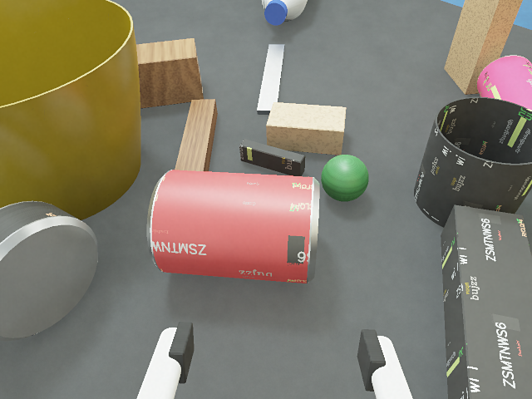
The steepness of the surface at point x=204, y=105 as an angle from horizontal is 0 degrees.
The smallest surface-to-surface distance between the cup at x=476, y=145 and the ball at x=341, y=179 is 42 millimeters.
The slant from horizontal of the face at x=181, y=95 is 90 degrees.
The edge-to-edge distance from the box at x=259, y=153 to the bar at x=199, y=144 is 30 millimeters.
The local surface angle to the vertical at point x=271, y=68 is 90 degrees.
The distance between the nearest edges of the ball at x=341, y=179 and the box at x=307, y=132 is 33 millimeters.
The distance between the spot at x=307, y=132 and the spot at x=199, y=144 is 103 millimeters.
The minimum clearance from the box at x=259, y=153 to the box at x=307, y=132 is 16 millimeters.
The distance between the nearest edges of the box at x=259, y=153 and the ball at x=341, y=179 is 22 millimeters.
